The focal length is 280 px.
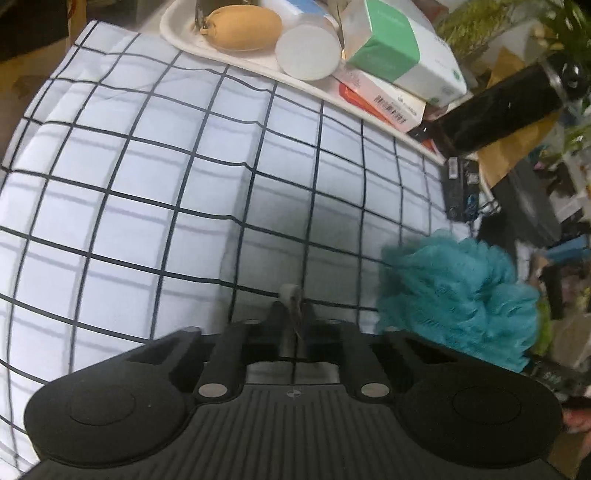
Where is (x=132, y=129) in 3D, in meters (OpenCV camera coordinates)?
(-0.108, -0.078, 0.150)

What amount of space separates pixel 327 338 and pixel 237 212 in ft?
0.358

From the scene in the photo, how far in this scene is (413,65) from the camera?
0.661ft

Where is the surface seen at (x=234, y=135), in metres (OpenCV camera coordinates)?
(-0.042, -0.080, 0.185)

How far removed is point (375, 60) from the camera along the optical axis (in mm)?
205

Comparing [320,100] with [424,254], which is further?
[320,100]

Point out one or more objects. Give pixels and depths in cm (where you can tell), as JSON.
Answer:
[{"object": "teal mesh bath pouf", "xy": [458, 292]}, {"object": "white tray", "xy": [229, 59], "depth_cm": 18.3}, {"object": "black bottle", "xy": [506, 103], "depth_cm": 21.0}, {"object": "checked cloth", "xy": [185, 185], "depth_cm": 16.2}]

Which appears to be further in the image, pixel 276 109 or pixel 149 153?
pixel 276 109

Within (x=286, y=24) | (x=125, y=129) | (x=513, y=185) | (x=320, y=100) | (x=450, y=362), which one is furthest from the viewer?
(x=513, y=185)

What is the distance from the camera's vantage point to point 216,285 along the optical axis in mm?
159

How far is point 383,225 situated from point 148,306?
196 mm

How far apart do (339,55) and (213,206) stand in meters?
0.159

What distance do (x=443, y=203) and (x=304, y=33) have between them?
0.791ft

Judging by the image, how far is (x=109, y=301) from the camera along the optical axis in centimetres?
12.7

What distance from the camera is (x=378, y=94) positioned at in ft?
0.795

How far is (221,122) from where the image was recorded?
0.182 meters

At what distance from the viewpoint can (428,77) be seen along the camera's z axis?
8.41 inches

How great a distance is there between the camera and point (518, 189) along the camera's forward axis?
29.9cm
